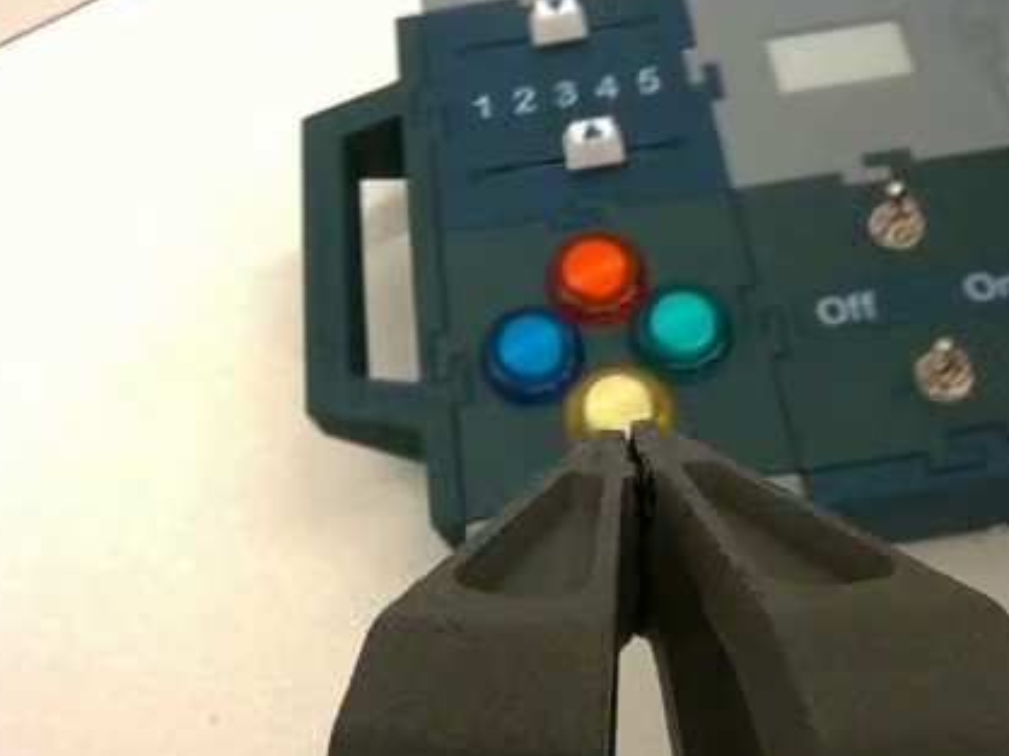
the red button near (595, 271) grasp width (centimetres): 2.9
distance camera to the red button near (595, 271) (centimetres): 33.5
